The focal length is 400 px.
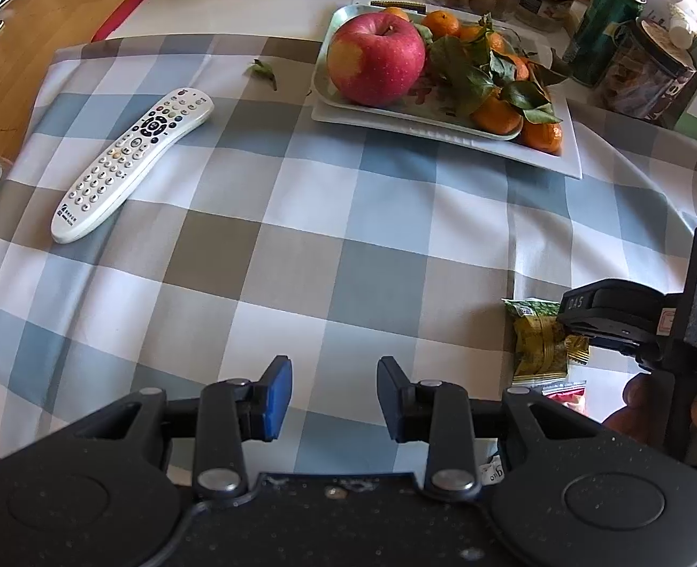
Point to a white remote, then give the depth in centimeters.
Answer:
(130, 160), 29.3 centimeters

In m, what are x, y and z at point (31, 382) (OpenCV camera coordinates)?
(-0.263, 0.086, 0.249)

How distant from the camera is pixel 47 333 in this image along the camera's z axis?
0.264 meters

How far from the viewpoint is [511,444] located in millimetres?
81

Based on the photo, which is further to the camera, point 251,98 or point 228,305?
point 251,98

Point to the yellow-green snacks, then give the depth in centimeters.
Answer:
(539, 338), 25.7 centimeters

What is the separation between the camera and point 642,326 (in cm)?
14.6

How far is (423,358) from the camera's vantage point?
0.276 metres

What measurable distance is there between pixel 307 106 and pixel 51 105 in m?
0.325

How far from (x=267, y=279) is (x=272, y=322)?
32 mm

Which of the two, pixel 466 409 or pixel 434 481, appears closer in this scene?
pixel 434 481

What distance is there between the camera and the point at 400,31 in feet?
0.849

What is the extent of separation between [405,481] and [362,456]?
206mm

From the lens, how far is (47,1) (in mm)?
1045

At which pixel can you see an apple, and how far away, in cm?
(375, 58), 25.6 cm

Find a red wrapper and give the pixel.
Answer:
[566,397]

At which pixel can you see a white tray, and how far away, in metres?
(441,129), 0.318 metres

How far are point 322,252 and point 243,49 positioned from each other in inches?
10.33

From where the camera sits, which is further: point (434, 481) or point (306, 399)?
point (306, 399)

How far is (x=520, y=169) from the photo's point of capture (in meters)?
0.336

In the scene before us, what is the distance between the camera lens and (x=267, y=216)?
308 mm

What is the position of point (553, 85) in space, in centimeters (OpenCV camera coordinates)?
(22.6, -21.3, 35.5)
